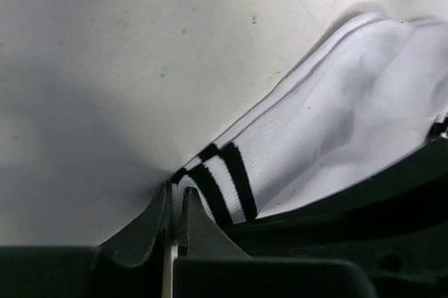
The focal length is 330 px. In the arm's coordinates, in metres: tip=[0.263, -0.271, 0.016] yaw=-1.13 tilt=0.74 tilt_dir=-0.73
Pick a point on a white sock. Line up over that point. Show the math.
White sock: pixel (328, 119)
Where the gripper would land: (172, 185)
Offset right in the picture: about 0.111 m
Offset up in the picture: about 0.002 m
Picture right, in the arm's axes = (cos(yaw), sin(yaw)) = (cos(-1.13), sin(-1.13)) = (0.427, -0.904)
Picture up, in the arm's axes = (-sin(yaw), cos(yaw)) = (0.904, 0.427)
Move = offset right * picture right + offset up * picture up = 0.111 * (0.427, -0.904) + 0.002 * (0.904, 0.427) = (0.049, -0.099) m
New position = tip + move = (0.263, -0.271) + (0.049, -0.099) = (0.312, -0.370) m
Distance to move = sqrt(0.049^2 + (-0.099)^2) = 0.110 m
Lined up already (within 0.02 m)? 0.110 >= 0.02, so no
